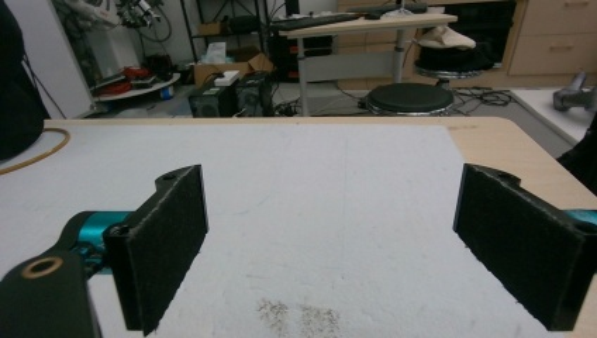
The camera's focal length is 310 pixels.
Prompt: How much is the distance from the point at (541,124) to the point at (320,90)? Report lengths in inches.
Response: About 63.1 inches apart.

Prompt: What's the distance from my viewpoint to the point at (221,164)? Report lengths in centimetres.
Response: About 35.4 centimetres.

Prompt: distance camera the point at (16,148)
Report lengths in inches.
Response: The point at (16,148) sits about 16.6 inches away.

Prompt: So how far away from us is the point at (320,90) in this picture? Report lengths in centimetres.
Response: About 271.0 centimetres.

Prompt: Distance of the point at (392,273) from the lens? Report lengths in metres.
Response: Around 0.207 metres.

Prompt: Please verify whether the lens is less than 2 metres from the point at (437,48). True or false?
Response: true

